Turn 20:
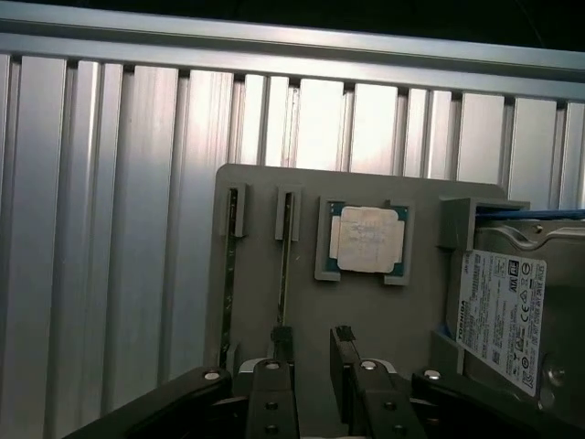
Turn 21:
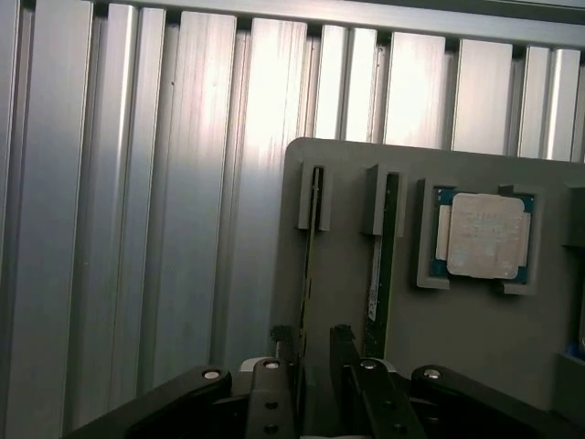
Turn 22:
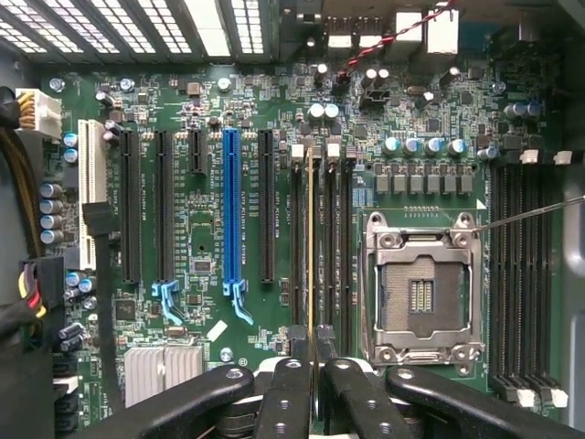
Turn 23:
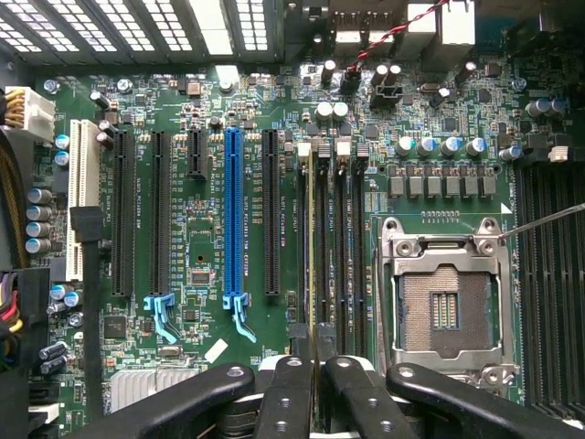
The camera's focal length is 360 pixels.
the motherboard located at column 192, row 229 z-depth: 0.205m
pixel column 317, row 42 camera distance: 0.201m
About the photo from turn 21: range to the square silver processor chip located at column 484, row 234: 0.185m
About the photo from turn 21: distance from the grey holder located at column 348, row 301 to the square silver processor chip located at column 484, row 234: 0.079m
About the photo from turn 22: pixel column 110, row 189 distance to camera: 0.217m
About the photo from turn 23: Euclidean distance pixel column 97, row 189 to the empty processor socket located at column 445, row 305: 0.206m
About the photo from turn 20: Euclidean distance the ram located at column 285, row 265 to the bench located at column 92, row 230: 0.141m
